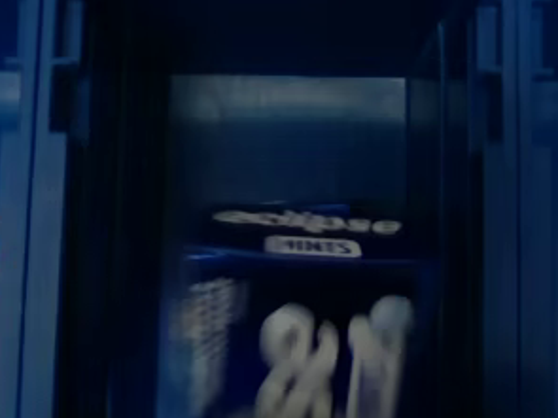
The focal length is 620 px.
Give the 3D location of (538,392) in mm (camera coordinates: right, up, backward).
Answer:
(51, -36, -119)

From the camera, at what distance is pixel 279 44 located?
0.182 meters

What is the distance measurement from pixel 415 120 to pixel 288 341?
0.080 m

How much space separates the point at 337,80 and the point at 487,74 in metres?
0.083

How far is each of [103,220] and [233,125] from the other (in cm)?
7.3

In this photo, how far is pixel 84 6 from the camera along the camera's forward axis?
13.2 cm

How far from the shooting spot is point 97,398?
14.1 centimetres

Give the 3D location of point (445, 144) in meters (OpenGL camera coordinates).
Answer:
(0.042, 0.016, -0.158)

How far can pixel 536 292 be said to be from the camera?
12.2 cm

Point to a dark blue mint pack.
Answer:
(299, 235)

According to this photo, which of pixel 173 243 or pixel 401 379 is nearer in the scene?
pixel 401 379

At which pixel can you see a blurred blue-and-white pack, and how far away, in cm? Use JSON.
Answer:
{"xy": [290, 415], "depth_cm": 15.8}

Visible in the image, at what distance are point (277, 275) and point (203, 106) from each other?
0.073 metres

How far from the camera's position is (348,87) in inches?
8.17

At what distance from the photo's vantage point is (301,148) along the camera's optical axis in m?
0.206

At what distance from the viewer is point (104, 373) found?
0.476ft

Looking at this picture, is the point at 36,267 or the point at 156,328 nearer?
the point at 36,267

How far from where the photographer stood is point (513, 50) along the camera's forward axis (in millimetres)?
127
